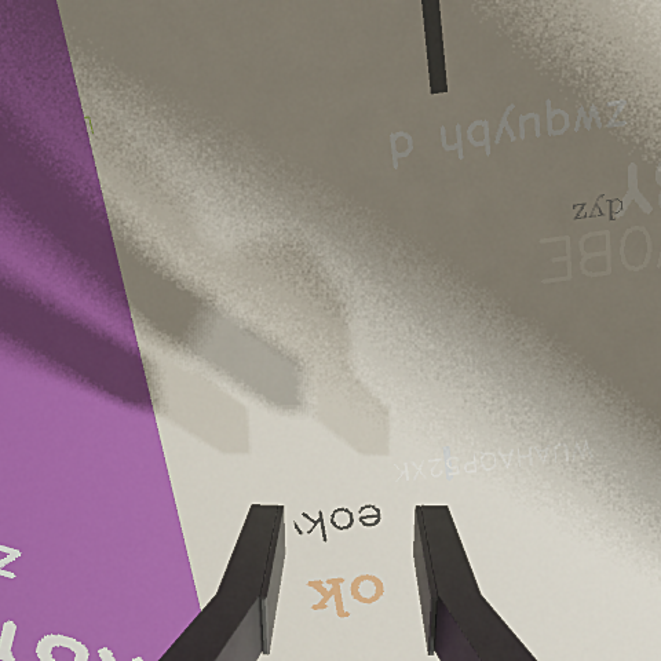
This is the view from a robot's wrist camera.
Are the jaws nearer the sheet of paper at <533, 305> or pixel <39, 585>? the sheet of paper
Question for the scene: gripper goes 5 cm ahead in its facing direction — is pixel <215, 198> still beyond it? no
Left or right: where is pixel <215, 198> relative to the jaws? left
